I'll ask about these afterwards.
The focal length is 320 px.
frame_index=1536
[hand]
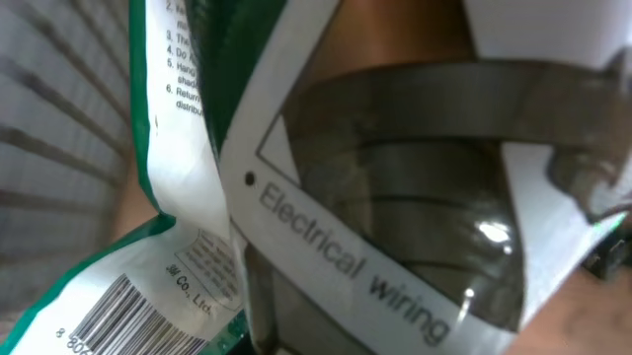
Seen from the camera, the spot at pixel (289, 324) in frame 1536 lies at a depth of 6 cm.
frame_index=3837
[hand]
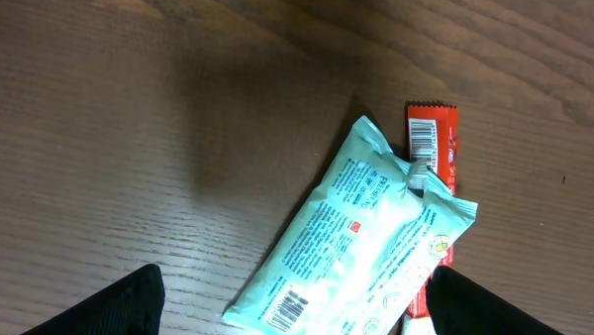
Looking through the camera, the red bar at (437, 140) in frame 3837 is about 18 cm away.
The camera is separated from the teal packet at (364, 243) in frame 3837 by 16 cm.
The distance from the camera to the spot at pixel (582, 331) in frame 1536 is 49 cm.
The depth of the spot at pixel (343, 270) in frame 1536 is 6 cm.
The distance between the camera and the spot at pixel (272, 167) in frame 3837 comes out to 18 cm.
